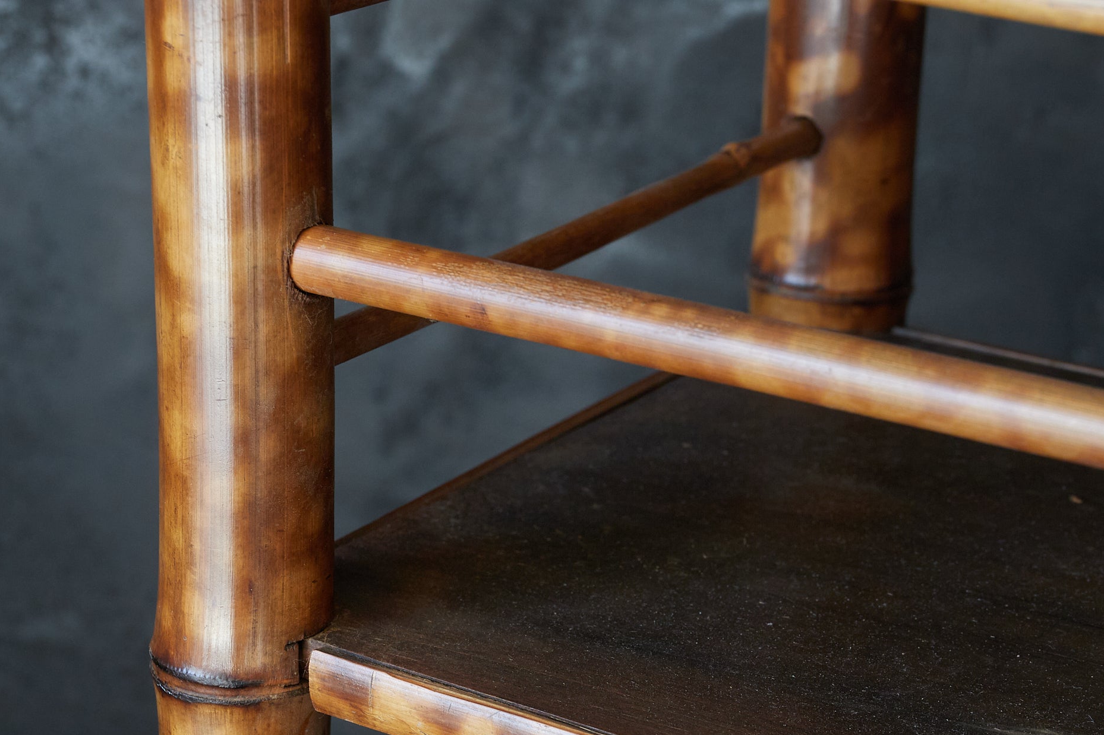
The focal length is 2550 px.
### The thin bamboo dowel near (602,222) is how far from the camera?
roughly 61.5 centimeters

